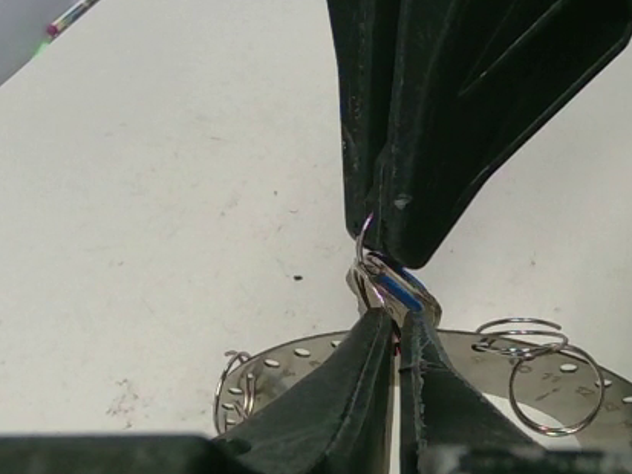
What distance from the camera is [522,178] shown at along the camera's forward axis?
0.52 m

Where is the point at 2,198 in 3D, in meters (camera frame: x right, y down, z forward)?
(-0.270, -0.034, 0.629)

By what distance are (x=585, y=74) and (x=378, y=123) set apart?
0.05m

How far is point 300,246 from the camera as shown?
0.52 metres

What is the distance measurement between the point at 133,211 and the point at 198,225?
6.3 cm

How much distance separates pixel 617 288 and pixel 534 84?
34.3 cm

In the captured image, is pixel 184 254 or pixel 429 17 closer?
pixel 429 17

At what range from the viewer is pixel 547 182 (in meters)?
0.51

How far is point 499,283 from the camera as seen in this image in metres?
0.46

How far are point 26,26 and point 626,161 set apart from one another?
2.259 feet

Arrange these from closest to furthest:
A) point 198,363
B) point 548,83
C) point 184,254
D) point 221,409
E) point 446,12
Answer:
point 446,12 → point 548,83 → point 221,409 → point 198,363 → point 184,254

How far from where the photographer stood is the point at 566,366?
405 mm

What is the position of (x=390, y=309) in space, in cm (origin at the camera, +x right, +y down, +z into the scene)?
(1.7, 1.6, 14.6)

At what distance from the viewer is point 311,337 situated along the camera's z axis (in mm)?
456

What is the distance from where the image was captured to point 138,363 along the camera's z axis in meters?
0.47

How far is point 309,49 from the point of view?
707mm

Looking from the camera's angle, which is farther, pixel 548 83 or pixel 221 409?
pixel 221 409

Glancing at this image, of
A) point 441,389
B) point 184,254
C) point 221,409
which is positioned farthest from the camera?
point 184,254

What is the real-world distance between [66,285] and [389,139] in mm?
456

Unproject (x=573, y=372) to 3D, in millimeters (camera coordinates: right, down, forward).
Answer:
(164, 87, 402)

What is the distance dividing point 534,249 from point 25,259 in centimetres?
40.2

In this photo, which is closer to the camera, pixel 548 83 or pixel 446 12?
pixel 446 12

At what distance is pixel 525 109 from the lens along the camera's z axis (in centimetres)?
14.2
